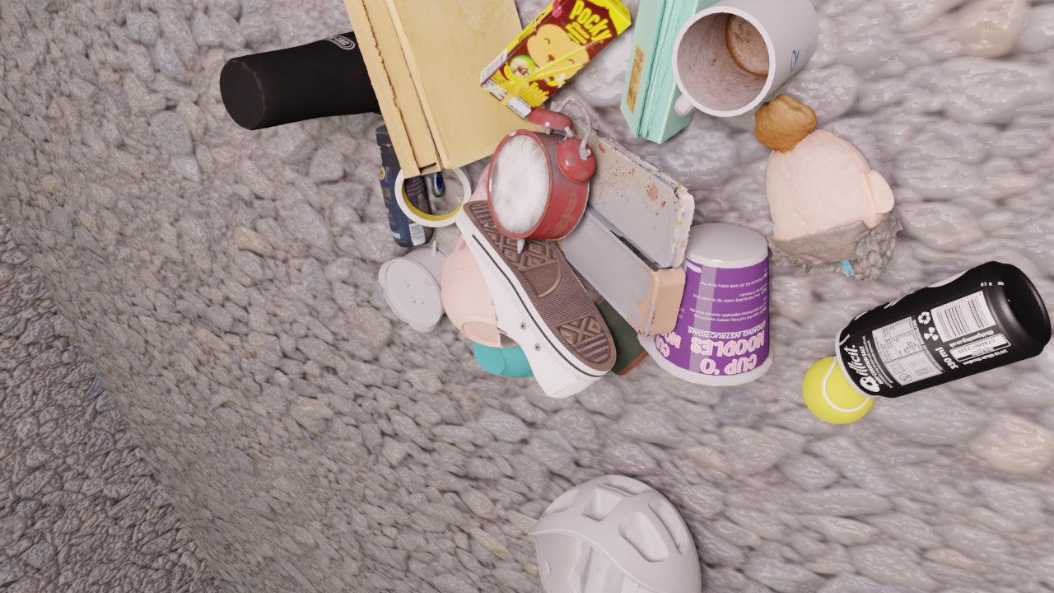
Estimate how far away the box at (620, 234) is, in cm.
74.7
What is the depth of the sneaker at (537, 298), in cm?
81.4
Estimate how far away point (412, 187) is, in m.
0.945
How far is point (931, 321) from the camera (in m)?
0.595
